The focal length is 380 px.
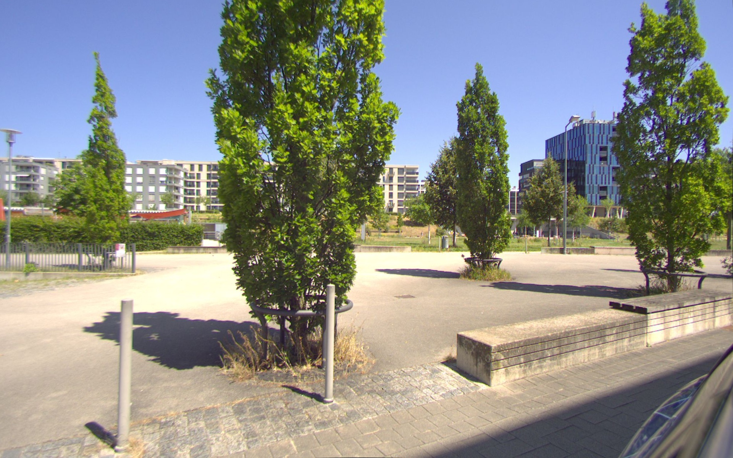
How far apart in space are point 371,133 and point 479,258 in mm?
9343

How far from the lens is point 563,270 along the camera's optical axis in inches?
549

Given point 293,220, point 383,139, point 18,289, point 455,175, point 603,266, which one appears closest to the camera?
point 293,220

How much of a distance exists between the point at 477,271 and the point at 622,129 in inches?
213

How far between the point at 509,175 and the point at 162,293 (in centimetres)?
1048

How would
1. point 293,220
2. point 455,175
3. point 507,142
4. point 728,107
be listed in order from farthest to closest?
point 455,175 → point 507,142 → point 728,107 → point 293,220

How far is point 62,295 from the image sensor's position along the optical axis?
8.41 m

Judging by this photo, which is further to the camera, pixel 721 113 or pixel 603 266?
pixel 603 266

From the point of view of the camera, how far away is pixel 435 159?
29668mm

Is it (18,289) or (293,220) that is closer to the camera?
(293,220)

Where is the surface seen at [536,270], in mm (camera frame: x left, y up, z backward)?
(-6474, -1618, -13981)

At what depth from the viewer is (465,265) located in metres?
15.6

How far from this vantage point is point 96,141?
1326 centimetres

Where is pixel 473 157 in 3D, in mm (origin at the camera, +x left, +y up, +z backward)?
(-3621, 2102, -12236)

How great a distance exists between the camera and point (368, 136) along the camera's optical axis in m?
4.06

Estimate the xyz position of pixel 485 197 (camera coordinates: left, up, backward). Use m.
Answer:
(-4.31, 0.90, -13.13)

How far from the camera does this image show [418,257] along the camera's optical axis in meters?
18.6

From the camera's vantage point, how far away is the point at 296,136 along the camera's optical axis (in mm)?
3598

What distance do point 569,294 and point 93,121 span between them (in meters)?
15.6

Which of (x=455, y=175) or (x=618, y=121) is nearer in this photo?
(x=618, y=121)

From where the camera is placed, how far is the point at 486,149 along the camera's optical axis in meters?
11.9

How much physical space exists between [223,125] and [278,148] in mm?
740

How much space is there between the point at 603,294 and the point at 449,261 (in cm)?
836
